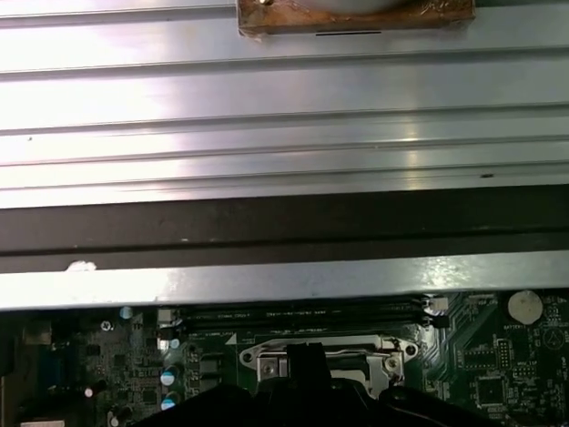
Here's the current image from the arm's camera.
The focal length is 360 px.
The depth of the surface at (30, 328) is 0.185 m.
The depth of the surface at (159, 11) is 0.246 m.
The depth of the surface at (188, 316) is 0.203 m.
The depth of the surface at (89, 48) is 0.246 m.
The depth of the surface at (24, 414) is 0.183 m.
